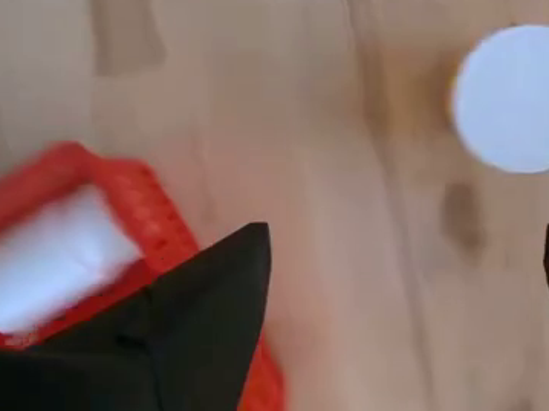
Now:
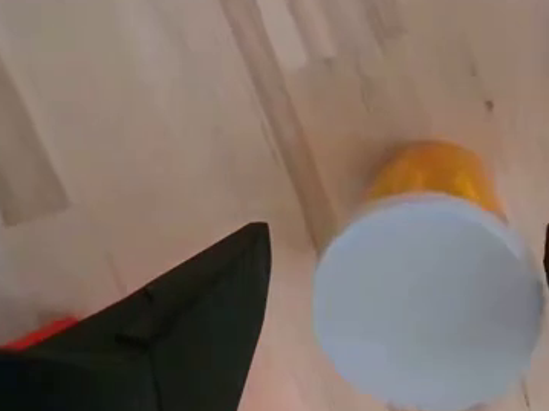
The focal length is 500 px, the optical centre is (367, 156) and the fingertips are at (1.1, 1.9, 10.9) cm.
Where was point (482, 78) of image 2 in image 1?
[510, 4]
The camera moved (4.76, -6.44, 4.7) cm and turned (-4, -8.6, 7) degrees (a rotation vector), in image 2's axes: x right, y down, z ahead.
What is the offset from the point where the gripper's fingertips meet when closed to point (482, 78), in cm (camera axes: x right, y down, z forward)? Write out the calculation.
Same point in image 1: (510, 4)
Lens distortion: small
Corrected for the turn = (510, 4) rotated by (4, 8.6, -7) degrees = (576, -67)
Parallax in y = -67 − 78 = -145 px
Pixels from centre = -67 − 156 = -223 px
Depth = (focal length × move down − pixels from centre × move ahead) ÷ parallax = (500 × (-6.44) − (-223) × 4.7) ÷ (-145) = (-3220 − (-1048.1)) ÷ (-145) = -2171.9 ÷ (-145) = 15.0 cm
Right of the camera = (x − centre x) × depth ÷ focal length = (482 − 367) × 15.0 ÷ 500 = 3.5 cm
Down from the camera = (y − centre y) × depth ÷ focal length = (78 − 156) × 15.0 ÷ 500 = -2.3 cm
Offset = (right, down, depth) − fingertips = (3.5, -2.3, 15.0) − (1.1, 1.9, 10.9) = (2.4, -4.2, 4.1) cm
Between the fingers? no
